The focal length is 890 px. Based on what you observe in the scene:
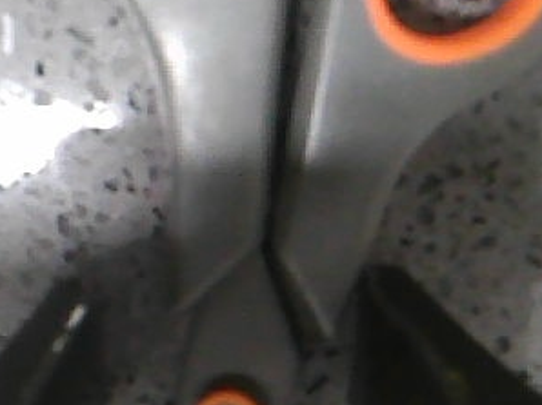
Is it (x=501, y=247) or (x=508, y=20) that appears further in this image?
(x=501, y=247)

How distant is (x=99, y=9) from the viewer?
0.377 feet

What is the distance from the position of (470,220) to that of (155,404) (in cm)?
5.1

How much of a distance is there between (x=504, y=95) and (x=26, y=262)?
0.069 metres

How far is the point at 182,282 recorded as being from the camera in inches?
4.58

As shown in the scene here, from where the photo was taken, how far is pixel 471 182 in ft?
0.405

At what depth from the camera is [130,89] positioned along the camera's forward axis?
4.65 inches

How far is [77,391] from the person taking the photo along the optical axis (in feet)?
0.325

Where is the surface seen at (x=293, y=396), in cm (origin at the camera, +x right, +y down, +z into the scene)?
(0.3, 2.6, 12.5)

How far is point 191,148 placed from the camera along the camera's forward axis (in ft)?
0.363

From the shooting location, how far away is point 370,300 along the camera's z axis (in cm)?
11.3

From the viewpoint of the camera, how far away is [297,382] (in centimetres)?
12.4

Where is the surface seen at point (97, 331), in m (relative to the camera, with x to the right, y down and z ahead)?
(-0.021, 0.016, 0.111)

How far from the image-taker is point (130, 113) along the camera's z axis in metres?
0.119

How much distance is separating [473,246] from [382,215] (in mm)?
13

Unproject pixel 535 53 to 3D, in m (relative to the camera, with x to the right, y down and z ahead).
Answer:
(0.032, -0.018, 0.108)

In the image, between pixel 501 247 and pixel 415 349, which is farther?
pixel 501 247
